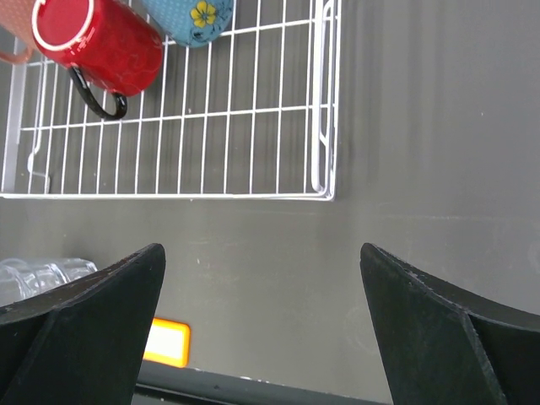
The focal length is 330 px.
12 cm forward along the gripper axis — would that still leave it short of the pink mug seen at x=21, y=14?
Yes.
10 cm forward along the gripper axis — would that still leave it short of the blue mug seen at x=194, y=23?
Yes.
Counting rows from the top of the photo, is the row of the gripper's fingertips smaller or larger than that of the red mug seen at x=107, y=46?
Larger.
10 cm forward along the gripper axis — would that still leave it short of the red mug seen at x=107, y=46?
Yes.
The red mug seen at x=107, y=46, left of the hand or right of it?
Left.
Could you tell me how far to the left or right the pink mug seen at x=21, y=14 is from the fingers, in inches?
9.5 in to the left.
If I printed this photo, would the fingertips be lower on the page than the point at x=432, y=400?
No.
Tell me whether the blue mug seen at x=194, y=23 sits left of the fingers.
Yes.
